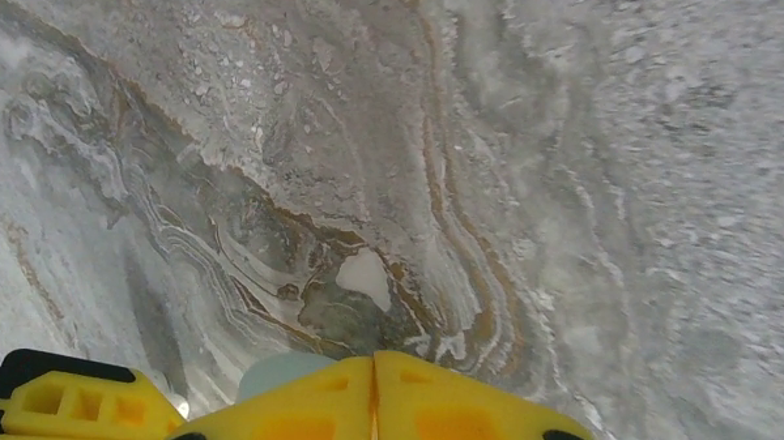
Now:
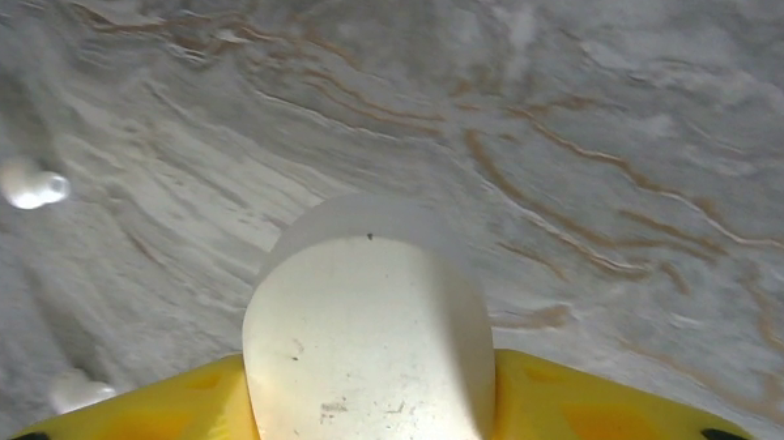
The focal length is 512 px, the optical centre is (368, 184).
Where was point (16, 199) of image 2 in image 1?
hidden
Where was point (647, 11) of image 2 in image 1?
out of view
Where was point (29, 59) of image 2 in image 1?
[178, 294]
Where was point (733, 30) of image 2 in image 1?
out of view
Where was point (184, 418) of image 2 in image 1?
on the gripper
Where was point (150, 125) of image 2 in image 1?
hidden
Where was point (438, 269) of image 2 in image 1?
out of view
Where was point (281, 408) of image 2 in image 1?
out of view
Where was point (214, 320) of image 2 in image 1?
out of view
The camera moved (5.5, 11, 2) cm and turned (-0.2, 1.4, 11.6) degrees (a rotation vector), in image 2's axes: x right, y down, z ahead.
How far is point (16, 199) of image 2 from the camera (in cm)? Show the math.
Match in image 1: hidden, so can't triangulate
Depth by eye ≈ 19.2 cm
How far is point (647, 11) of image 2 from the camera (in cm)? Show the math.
Match in image 1: out of view, so can't triangulate
Depth by eye ≈ 10.6 cm
